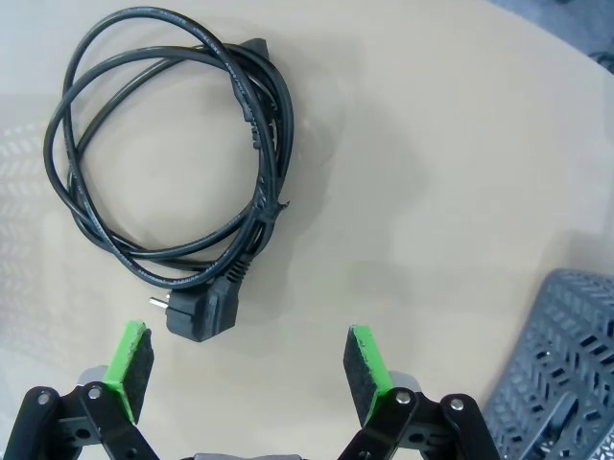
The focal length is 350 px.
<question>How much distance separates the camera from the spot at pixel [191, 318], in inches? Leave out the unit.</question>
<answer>7.5</answer>
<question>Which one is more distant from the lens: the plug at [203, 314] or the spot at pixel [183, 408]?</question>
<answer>spot at pixel [183, 408]</answer>
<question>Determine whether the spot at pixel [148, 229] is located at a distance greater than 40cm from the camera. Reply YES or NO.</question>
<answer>NO</answer>
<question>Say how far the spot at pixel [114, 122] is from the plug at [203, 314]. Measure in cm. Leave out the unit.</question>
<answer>13.6</answer>
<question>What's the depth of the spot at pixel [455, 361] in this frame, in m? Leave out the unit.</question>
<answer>0.248</answer>
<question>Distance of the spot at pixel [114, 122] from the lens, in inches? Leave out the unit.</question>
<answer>7.6</answer>
